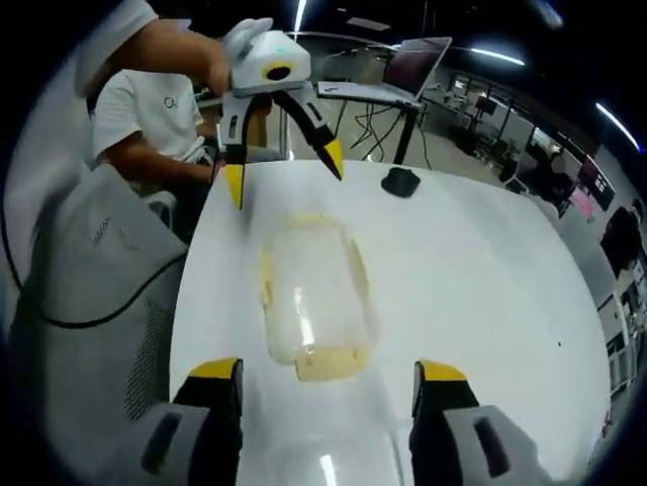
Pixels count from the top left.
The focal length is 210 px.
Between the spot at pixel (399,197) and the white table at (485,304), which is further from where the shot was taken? spot at pixel (399,197)
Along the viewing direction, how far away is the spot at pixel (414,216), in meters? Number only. 0.337
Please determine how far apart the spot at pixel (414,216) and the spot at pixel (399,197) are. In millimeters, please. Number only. 51
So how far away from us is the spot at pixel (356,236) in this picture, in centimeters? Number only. 28.8
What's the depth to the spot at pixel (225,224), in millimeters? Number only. 278
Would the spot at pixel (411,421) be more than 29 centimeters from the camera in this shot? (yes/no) no
